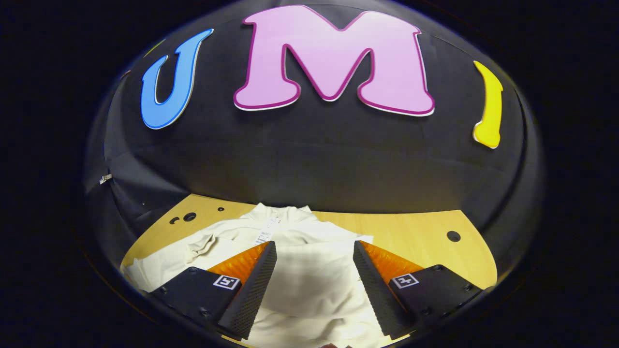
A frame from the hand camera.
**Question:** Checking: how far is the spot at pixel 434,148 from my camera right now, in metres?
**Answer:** 0.248 m

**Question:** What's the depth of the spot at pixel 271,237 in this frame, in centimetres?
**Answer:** 34.0 cm

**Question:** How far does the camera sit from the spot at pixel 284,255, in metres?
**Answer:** 0.289 m

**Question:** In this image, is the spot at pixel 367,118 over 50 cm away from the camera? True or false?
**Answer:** false

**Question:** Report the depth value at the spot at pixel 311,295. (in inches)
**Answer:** 7.8 in

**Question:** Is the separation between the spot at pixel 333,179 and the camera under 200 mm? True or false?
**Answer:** false

